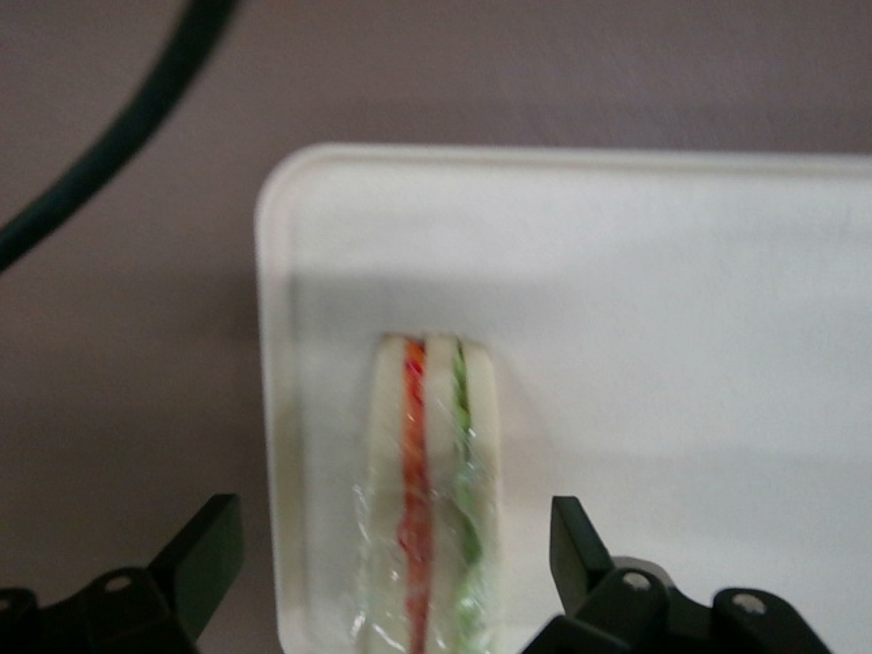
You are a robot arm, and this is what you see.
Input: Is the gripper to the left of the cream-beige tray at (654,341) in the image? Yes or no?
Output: yes
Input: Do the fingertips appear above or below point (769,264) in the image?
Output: below
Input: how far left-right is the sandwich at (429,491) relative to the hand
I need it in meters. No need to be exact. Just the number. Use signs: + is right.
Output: 0.01
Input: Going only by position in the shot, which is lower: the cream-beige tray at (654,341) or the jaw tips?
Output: the jaw tips
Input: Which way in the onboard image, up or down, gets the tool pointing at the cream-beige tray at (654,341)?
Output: up
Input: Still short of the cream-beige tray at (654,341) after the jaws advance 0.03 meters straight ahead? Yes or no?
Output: yes
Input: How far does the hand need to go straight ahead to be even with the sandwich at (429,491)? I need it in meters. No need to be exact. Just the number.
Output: 0.02
